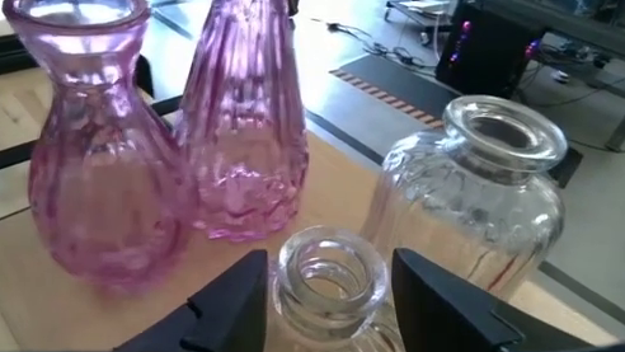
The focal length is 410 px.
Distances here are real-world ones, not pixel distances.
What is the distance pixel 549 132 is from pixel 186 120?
13.5 cm

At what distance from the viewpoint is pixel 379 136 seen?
7.025ft

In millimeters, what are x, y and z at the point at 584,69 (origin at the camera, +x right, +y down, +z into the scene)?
(1868, -729, 2937)

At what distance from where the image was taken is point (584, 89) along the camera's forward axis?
9.931 ft

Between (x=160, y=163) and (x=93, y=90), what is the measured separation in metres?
0.034

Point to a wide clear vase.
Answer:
[488,196]

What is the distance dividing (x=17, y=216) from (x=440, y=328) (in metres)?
0.197

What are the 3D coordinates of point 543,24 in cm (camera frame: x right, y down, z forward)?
(129.8, -85.1, 241.6)

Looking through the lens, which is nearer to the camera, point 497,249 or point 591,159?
point 497,249

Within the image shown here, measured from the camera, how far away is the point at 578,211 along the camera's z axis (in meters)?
1.972

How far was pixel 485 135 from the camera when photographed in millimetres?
125

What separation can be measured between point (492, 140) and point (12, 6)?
13.7 centimetres

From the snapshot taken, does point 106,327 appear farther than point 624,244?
No

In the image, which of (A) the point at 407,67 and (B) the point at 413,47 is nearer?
(A) the point at 407,67

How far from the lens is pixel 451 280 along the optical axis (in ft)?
0.276

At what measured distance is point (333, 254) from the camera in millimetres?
104

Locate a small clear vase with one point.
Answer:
(325,284)

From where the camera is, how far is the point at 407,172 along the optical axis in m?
0.134

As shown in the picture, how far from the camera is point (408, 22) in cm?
353.2
